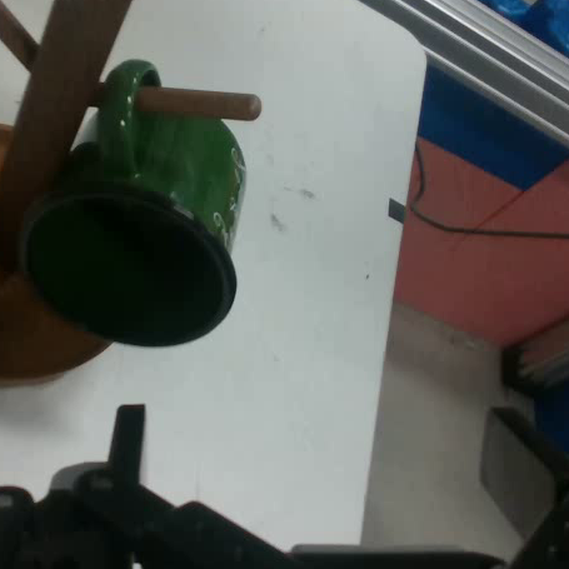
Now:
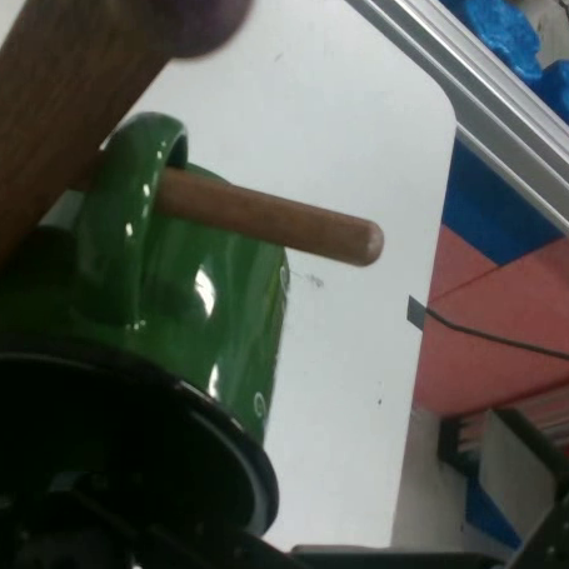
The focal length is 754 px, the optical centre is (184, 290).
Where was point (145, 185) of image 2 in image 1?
[128, 97]
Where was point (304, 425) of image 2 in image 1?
[304, 296]
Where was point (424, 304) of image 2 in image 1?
[403, 203]
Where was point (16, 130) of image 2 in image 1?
[57, 75]
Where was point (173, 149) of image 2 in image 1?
[145, 77]
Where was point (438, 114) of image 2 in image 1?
[408, 55]
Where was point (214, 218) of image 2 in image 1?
[168, 108]
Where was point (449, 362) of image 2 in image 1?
[496, 290]
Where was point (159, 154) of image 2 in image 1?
[134, 79]
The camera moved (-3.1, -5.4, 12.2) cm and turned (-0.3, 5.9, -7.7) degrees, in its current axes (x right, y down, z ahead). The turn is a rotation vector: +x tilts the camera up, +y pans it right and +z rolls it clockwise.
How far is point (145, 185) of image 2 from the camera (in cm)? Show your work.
In image 1: (128, 97)
Lens distortion: small
Without the rotation = (128, 97) rotated by (0.3, -5.9, 7.7) degrees = (76, 79)
Disparity in y = 79 − 185 = -106 px
Pixels from centre = 79 − 290 = -211 px
Depth = (focal length × move down − pixels from centre × move ahead) / disparity = (754 × (-5.4) − (-211) × 12.2) / (-106) = (-4071.6 − (-2574.2)) / (-106) = -1497.4 / (-106) = 14.1 cm
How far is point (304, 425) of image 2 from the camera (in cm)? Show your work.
In image 1: (304, 296)
Lens distortion: small
Without the rotation = (304, 296) rotated by (0.3, -5.9, 7.7) degrees = (224, 303)
Disparity in y = 303 − 425 = -122 px
Pixels from centre = 303 − 290 = 13 px
Depth = (focal length × move down − pixels from centre × move ahead) / disparity = (754 × (-5.4) − 13 × 12.2) / (-122) = (-4071.6 − 158.6) / (-122) = -4230.2 / (-122) = 34.7 cm
